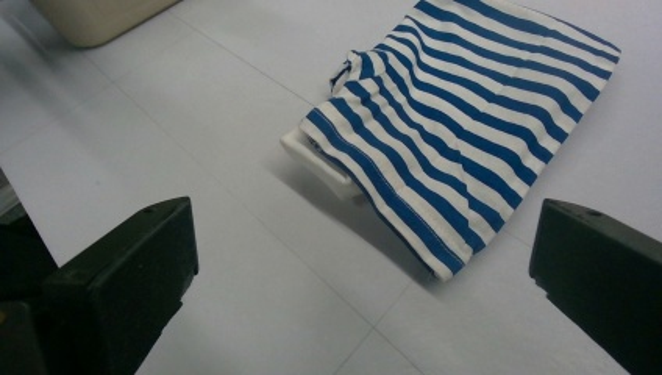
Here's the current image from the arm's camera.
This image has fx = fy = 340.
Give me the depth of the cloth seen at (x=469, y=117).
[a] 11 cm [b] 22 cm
b
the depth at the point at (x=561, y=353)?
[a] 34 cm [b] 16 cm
b
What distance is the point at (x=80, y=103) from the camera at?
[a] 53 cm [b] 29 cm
b
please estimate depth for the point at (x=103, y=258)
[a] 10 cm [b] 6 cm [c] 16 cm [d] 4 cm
b
